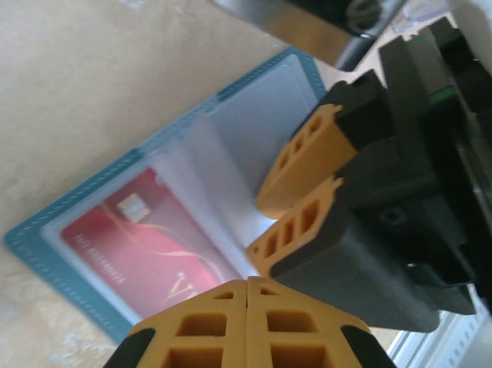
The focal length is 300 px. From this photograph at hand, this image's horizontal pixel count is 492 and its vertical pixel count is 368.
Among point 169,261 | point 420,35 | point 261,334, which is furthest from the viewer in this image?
point 169,261

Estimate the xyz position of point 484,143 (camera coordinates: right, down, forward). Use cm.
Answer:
(5.4, -0.9, 6.7)

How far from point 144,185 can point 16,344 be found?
0.079m

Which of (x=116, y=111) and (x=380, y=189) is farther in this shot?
(x=116, y=111)

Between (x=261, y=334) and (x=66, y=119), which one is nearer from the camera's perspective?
(x=261, y=334)

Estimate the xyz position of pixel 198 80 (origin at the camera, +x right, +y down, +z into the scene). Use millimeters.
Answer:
(-20, -46, 135)

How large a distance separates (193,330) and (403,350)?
272 mm

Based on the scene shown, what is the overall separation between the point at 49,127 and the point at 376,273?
4.76 inches

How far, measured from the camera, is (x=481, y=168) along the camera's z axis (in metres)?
0.066

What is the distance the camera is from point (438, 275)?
8.3 cm

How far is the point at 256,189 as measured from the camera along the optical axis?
15.3cm

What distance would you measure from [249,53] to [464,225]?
0.116 m

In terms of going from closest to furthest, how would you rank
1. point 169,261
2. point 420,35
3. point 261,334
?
point 261,334, point 420,35, point 169,261

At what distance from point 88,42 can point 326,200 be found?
10.4 centimetres

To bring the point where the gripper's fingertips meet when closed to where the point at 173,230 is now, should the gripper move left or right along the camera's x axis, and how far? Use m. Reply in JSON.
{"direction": "left", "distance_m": 0.031}

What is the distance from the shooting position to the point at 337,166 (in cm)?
12.4

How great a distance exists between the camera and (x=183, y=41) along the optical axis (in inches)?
5.09

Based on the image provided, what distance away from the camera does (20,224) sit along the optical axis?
4.35 inches

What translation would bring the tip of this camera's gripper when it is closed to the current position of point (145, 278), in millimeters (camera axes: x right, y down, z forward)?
(-42, 6, 32)

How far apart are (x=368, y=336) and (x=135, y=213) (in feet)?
0.309

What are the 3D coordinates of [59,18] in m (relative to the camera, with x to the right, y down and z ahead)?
(-0.066, -0.059, 0.107)

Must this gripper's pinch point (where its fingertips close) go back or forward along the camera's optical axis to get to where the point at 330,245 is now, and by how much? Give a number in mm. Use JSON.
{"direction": "back", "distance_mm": 18}

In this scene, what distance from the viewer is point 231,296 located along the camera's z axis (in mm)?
81

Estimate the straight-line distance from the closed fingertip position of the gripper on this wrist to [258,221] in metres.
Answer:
0.063

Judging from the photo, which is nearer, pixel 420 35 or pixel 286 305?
pixel 286 305

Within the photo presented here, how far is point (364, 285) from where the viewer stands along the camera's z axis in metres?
0.084

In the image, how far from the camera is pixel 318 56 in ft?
0.202
